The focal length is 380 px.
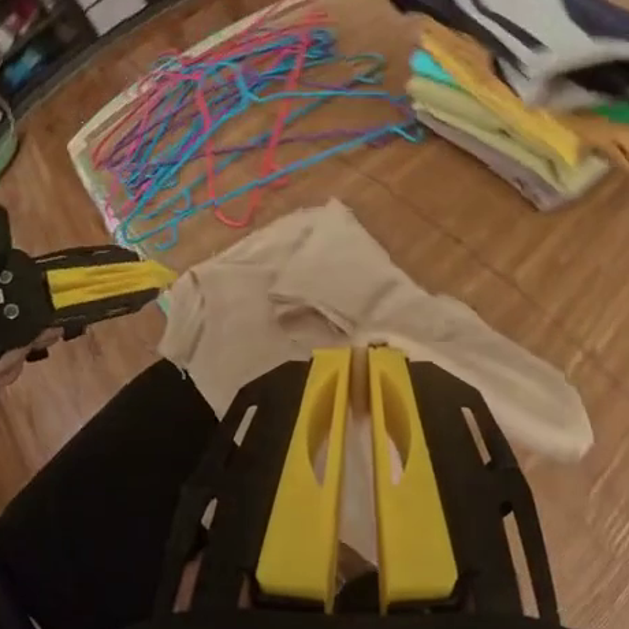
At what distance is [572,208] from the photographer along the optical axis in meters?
0.48

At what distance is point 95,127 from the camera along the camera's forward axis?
0.77 meters

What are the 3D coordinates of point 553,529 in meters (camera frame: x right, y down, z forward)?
(0.268, 0.239, 0.331)

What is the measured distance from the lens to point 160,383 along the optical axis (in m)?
0.51

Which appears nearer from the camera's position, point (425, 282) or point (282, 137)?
point (425, 282)

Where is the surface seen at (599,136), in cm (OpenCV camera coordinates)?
(30.8, -20.8, 32.6)

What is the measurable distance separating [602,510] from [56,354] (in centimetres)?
176.8

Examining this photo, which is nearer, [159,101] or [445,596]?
[445,596]

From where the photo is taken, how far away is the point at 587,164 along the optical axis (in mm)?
412

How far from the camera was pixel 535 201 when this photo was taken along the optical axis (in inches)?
19.12

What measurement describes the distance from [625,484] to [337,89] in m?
0.77

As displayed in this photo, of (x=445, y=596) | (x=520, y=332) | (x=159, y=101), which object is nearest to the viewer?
(x=445, y=596)

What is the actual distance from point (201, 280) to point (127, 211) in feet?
0.82

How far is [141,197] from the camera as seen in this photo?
622 millimetres

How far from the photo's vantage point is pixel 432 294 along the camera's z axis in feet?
1.54

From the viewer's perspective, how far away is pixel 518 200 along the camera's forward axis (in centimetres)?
50.5

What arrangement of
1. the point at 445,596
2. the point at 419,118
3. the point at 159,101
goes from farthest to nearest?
1. the point at 159,101
2. the point at 419,118
3. the point at 445,596

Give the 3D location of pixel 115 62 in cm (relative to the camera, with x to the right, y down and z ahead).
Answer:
(-147.6, -186.1, 228.3)

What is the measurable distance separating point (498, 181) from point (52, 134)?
9.101ft

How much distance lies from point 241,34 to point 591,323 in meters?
0.96

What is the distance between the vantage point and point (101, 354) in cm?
134.0

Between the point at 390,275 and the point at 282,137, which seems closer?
the point at 390,275

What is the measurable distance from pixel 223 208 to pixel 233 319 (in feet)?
0.65
